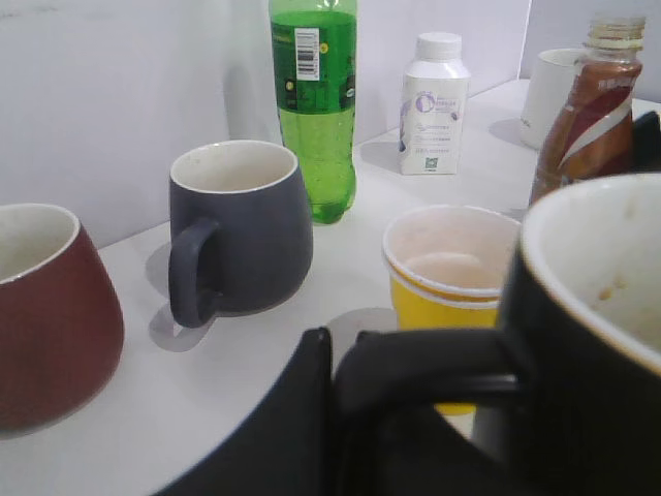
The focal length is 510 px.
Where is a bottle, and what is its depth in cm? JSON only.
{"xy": [313, 31], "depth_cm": 34.4}
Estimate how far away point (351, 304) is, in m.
0.329
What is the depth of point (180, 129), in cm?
41.5
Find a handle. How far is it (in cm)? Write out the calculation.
Pixel: (193, 304)
Opposite edges: (193, 225), (196, 327)
Size in the image = sqrt((196 - 193)^2 + (327 - 225)^2) = 102 px
Actual size ≈ 5.6 cm
Distance from the camera = focal length * actual size / size in the image = 510 * 5.6 / 102 = 28.0 cm
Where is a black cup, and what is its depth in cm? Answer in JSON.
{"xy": [563, 381], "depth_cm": 7.4}
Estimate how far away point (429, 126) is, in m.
0.472
